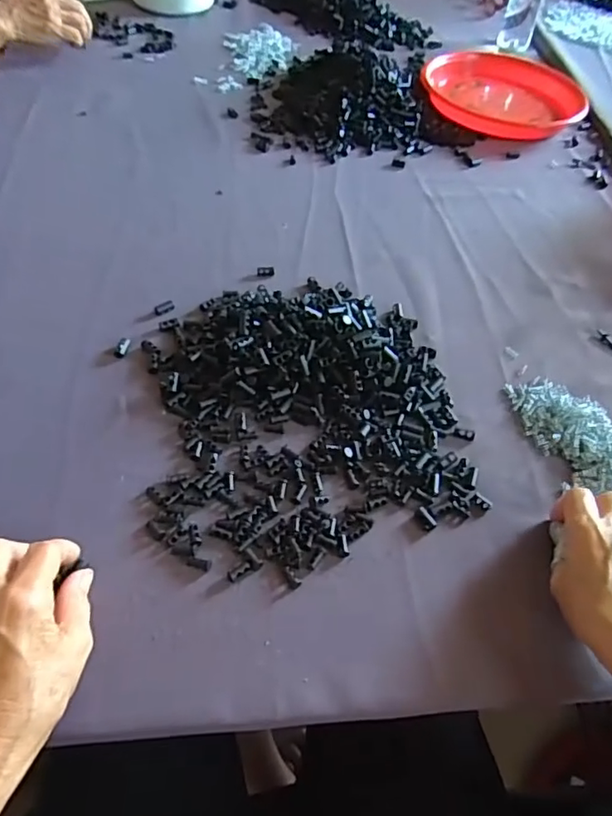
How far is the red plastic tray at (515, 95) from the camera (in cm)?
87.4
